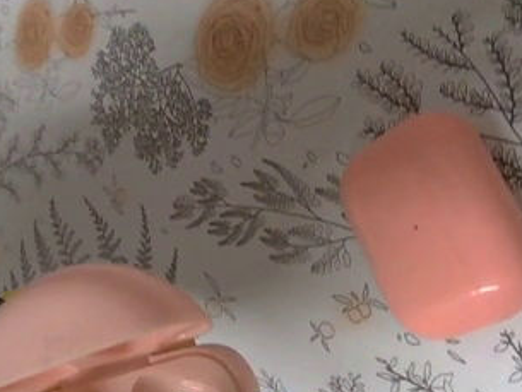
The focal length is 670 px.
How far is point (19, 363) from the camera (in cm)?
10.9
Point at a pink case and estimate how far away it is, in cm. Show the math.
Position in the image: (450, 245)
Endpoints: (386, 133), (490, 324)
Span in pixels = sqrt((490 - 386)^2 + (324 - 133)^2) = 217 px
Actual span: about 5.8 cm
Depth = focal length * actual span / span in pixels = 670 * 5.8 / 217 = 17.9 cm
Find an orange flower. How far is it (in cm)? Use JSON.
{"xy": [233, 36], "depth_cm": 25.9}
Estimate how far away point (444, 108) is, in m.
0.198
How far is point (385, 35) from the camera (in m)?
0.212
